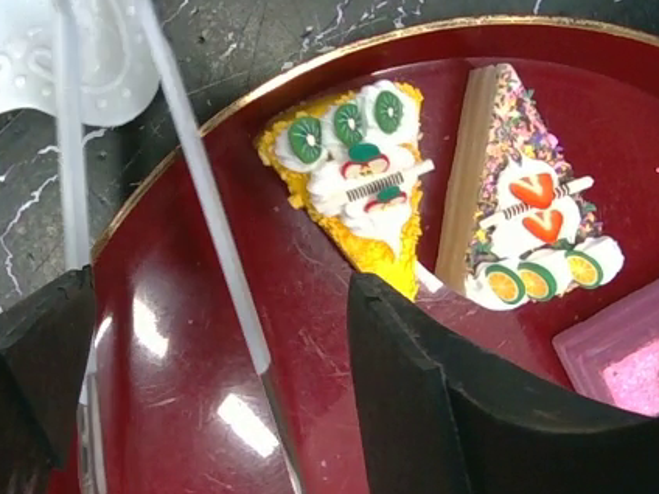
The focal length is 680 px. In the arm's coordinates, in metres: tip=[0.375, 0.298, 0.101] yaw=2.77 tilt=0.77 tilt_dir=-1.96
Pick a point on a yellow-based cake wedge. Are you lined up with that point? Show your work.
Yellow-based cake wedge: at (339, 145)
Going straight down, the gripper lands at: (221, 235)
Gap right in the picture ≈ 0.033 m
Gap up in the picture ≈ 0.030 m
Picture right, in the arm's axes = (cos(yaw), sin(yaw)) = (cos(2.77), sin(2.77)) = (-0.932, 0.363)
Picture up, in the arm's axes = (-sin(yaw), cos(yaw)) = (-0.363, -0.932)
Move = gap right × picture right + gap up × picture up = 0.033 × (-0.932, 0.363) + 0.030 × (-0.363, -0.932) = (-0.042, -0.016) m
New position = tip + move = (0.375, 0.298) + (-0.042, -0.016) = (0.333, 0.282) m
Length of the move = √((-0.042)² + (-0.016)²) = 0.045 m
Lined up (within 0.02 m)? 0.045 ≥ 0.02, so no
